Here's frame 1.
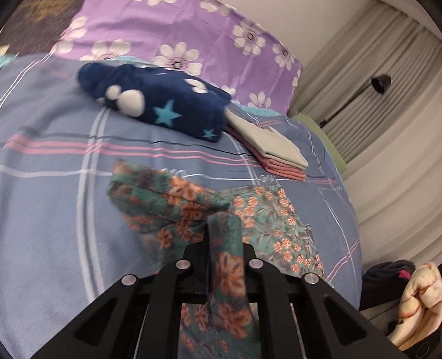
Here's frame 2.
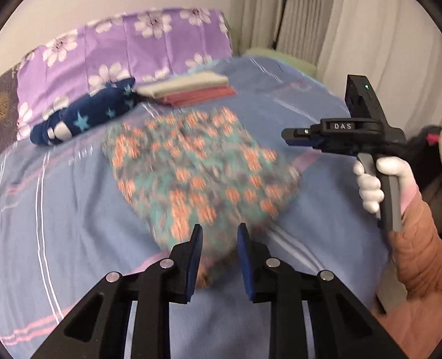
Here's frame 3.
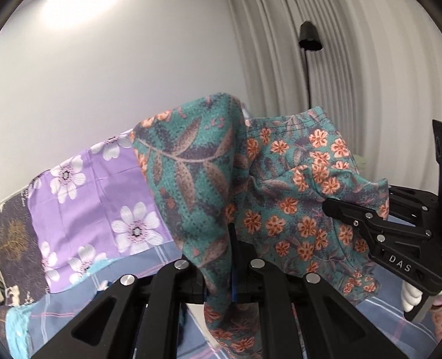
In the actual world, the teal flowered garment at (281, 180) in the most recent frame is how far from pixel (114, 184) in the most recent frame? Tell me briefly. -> About 80.4 centimetres apart.
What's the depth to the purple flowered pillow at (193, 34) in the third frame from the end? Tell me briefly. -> 65.2 centimetres.
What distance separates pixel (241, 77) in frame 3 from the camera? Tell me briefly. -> 122.9 centimetres from the camera.
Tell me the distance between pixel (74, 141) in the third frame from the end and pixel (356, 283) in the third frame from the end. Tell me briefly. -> Roughly 78.1 centimetres in a straight line.
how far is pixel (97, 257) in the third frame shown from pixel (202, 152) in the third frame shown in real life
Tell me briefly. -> I get 84.4 centimetres.
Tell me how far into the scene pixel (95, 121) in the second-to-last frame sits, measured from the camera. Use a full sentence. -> The camera is 36.4 centimetres from pixel (95, 121) in the second-to-last frame.
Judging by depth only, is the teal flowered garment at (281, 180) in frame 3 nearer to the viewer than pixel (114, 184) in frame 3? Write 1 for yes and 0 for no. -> 1
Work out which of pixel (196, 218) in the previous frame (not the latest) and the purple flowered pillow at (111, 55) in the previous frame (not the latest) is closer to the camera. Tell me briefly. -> I'd say pixel (196, 218) in the previous frame (not the latest).
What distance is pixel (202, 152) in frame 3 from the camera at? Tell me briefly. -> Around 8.0 centimetres.
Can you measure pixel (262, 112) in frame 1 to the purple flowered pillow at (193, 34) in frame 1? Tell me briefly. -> Roughly 55.0 centimetres.
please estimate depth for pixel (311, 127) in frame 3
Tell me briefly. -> Maybe 17.1 centimetres.
